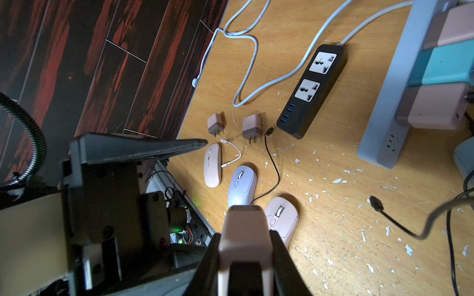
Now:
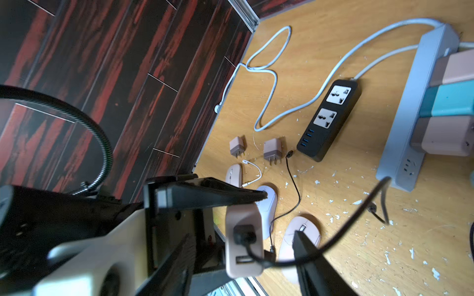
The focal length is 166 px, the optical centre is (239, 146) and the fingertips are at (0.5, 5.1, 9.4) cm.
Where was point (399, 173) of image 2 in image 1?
[382, 149]
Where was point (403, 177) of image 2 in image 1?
[385, 154]
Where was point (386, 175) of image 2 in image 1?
[368, 152]
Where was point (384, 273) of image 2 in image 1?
[359, 250]
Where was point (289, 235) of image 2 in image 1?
[268, 215]
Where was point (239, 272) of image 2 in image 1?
out of view
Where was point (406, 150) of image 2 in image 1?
[391, 124]
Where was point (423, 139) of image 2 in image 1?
[410, 112]
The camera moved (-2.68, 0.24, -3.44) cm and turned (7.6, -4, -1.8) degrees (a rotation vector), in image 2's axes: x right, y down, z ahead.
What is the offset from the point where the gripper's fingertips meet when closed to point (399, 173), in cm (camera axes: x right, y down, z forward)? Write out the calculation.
Match in image 1: (382, 149)
Lens distortion: small
Corrected for the turn = (382, 149) rotated by (-7.6, 4, 1.8) degrees = (405, 177)
Disparity in x = 405 - 399 = 6 px, too small to triangulate
Estimated depth ≈ 22.1 cm
Right of the camera ≈ 21.3 cm
Down from the camera ≈ 3.3 cm
From the fingertips = (right, down, depth) - fingertips = (21.3, 3.3, 22.1) - (0.5, 5.1, 9.4) = (20.8, -1.8, 12.7) cm
Is that point where the fingertips would close? no
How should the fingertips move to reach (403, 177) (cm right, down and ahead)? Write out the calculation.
Match in image 1: (385, 154)
Lens distortion: small
Corrected for the turn = (385, 154) rotated by (-7.6, 4, 1.8) degrees = (409, 183)
Disparity in x = 409 - 403 = 6 px, too small to triangulate
Estimated depth ≈ 22.3 cm
Right of the camera ≈ 22.0 cm
Down from the camera ≈ 3.9 cm
From the fingertips = (right, down, depth) - fingertips = (22.0, 3.9, 22.3) - (0.5, 5.1, 9.4) = (21.5, -1.2, 12.9) cm
Is that point where the fingertips would close? no
